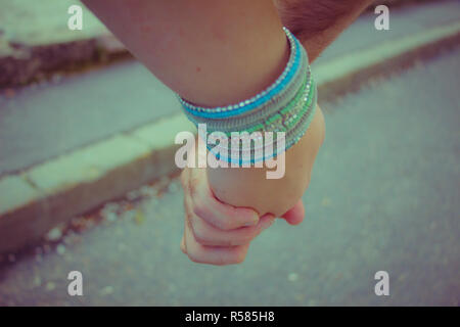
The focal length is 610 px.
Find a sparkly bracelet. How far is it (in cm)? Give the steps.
Location: (263, 112)
Opposite edges: (208, 147), (313, 80)
Size in the image = √((313 - 208)² + (147 - 80)²) = 125 px
Real size ≈ 6.3 cm
Depth = focal length × real size / size in the image = 610 × 6.3 / 125 = 30.7 cm
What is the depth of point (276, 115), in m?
0.309
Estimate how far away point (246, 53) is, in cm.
28.6
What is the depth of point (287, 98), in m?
0.307
